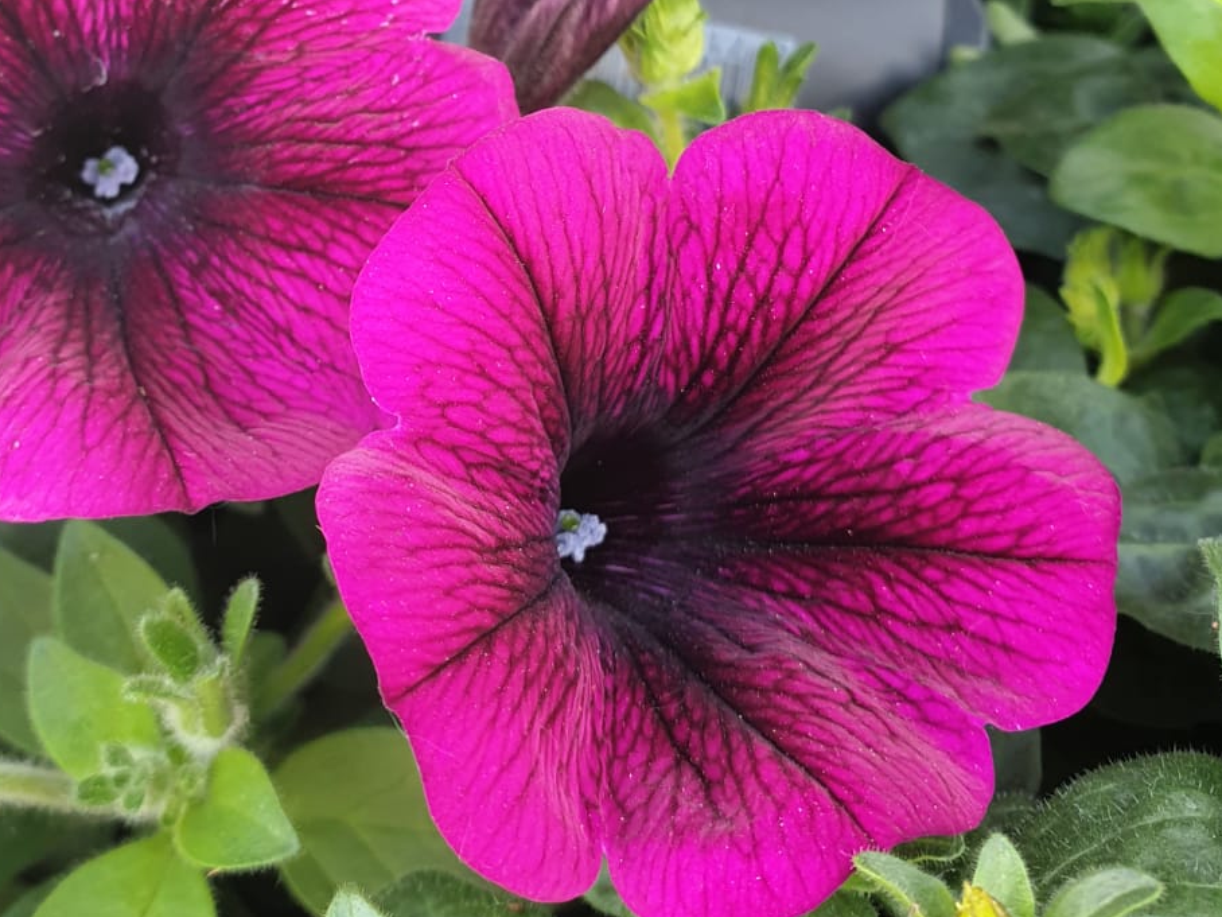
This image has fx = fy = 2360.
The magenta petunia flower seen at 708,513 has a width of 7.1cm.
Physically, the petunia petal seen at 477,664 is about 4.0cm in length.
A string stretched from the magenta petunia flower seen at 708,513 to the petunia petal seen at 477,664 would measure 3.9cm.
